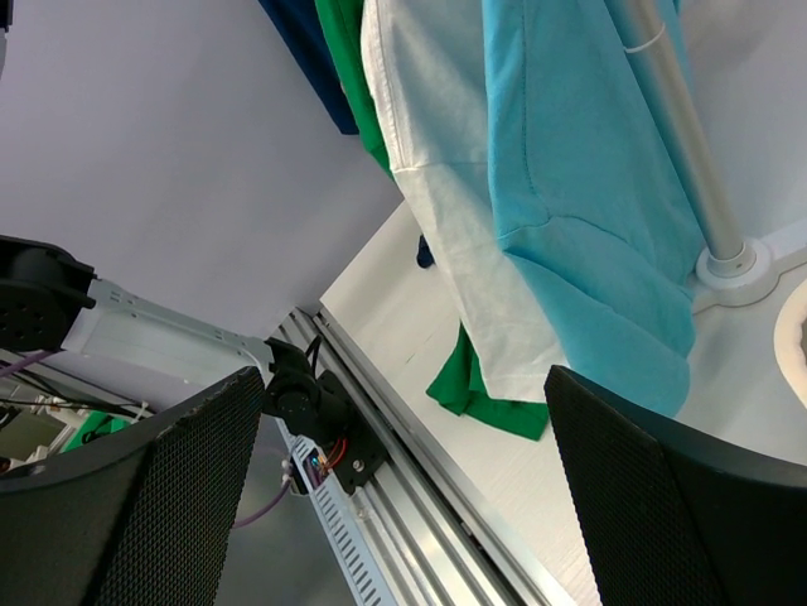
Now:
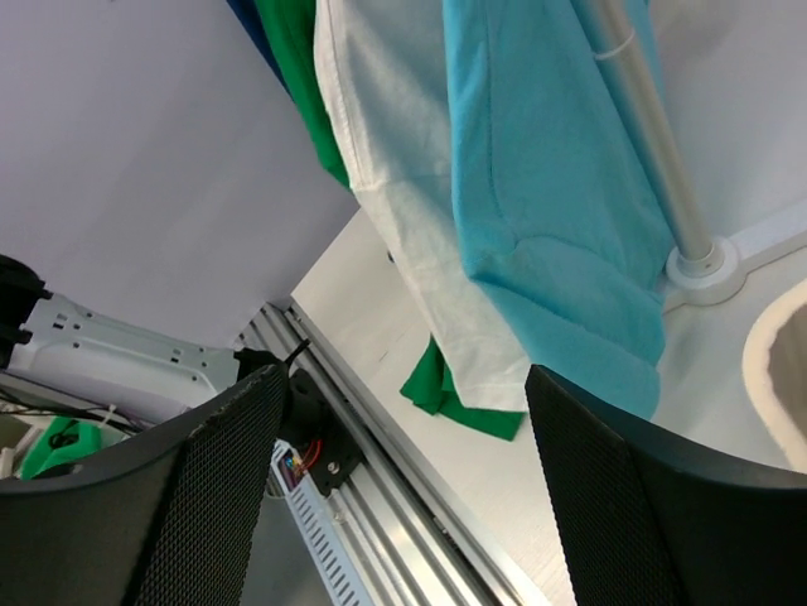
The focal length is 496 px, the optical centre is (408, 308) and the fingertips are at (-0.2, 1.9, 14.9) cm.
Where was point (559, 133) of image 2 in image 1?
[592, 122]
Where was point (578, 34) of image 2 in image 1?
[610, 33]
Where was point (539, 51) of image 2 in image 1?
[571, 43]
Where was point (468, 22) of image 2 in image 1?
[505, 10]
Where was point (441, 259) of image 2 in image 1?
[475, 242]
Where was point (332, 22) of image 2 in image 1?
[379, 11]
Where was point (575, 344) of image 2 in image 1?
[604, 325]
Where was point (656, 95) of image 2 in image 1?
[686, 89]
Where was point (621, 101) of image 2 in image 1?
[651, 94]
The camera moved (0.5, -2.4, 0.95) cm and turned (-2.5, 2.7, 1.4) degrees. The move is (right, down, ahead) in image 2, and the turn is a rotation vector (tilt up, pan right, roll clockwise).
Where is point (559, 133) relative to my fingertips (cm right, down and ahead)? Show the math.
In image 1: (592, 122)
Lens distortion: small
Without the rotation = (592, 122) rotated by (2.5, -2.7, -1.4) degrees = (564, 96)
Shift in y = 96 - 133 = -37 px
Pixels from centre = 96 - 308 = -212 px
Depth = (focal length * move down - pixels from centre * move ahead) / shift = (496 * (-2.4) - (-212) * 0.95) / (-37) = (-1190.4 - (-201.4)) / (-37) = -989 / (-37) = 26.7 cm
Right of the camera = (x - centre x) * depth / focal length = (559 - 408) * 26.7 / 496 = 8.1 cm
Down from the camera = (y - centre y) * depth / focal length = (133 - 308) * 26.7 / 496 = -9.4 cm
From the fingertips = (right, down, depth) - fingertips = (8.1, -9.4, 26.7) - (-0.2, 1.9, 14.9) = (8.3, -11.3, 11.8) cm
Between the fingers? no
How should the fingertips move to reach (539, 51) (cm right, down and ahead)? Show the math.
In image 1: (571, 43)
Lens distortion: small
Without the rotation = (571, 43) rotated by (2.5, -2.7, -1.4) degrees = (542, 15)
Shift in y = 15 - 51 = -36 px
Pixels from centre = 15 - 308 = -293 px
Depth = (focal length * move down - pixels from centre * move ahead) / shift = (496 * (-2.4) - (-293) * 0.95) / (-36) = (-1190.4 - (-278.35)) / (-36) = -912.05 / (-36) = 25.3 cm
Right of the camera: about 6.7 cm
Down from the camera: about -13.3 cm
From the fingertips = (right, down, depth) - fingertips = (6.7, -13.3, 25.3) - (-0.2, 1.9, 14.9) = (6.9, -15.2, 10.4) cm
Between the fingers? no
